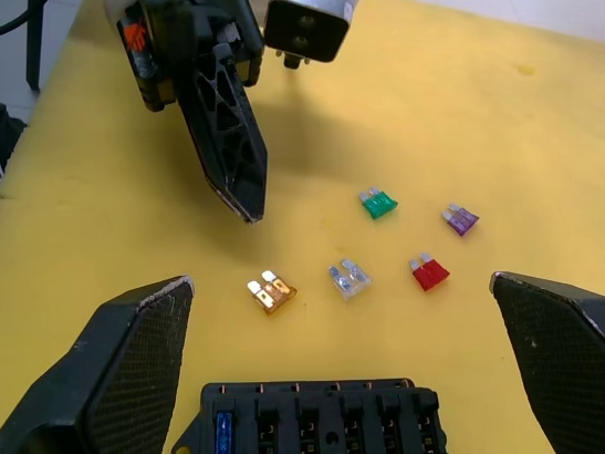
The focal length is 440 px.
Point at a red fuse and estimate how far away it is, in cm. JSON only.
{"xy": [431, 274], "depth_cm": 23.6}
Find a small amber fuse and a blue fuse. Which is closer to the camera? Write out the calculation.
Small amber fuse: pixel (274, 293), depth ≈ 20.7 cm
Blue fuse: pixel (222, 441), depth ≈ 14.7 cm
Comparison: 14.7 < 20.7
Answer: blue fuse
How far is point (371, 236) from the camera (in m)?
0.250
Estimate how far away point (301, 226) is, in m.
0.240
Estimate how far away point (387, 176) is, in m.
0.278
